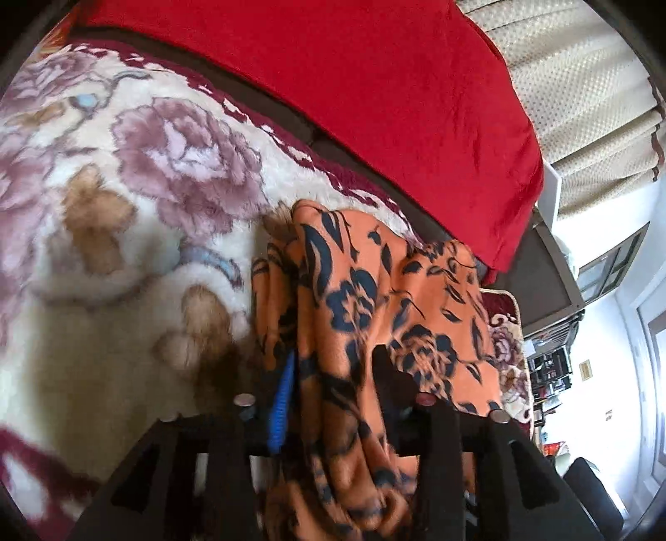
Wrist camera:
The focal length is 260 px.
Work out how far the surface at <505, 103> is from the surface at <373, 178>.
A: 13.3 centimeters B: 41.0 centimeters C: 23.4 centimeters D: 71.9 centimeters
B
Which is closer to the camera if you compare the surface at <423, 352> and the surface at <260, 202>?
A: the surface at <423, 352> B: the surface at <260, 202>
A
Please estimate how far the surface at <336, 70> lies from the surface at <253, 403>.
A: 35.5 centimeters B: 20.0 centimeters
A
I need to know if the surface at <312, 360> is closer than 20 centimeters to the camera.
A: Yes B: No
A
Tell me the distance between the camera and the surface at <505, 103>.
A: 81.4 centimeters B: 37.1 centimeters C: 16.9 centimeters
B
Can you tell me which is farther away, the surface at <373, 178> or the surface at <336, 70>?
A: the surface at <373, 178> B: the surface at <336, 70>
A
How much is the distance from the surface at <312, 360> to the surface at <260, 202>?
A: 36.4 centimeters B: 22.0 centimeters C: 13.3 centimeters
C
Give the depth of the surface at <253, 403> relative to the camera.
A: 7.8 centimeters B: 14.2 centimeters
A
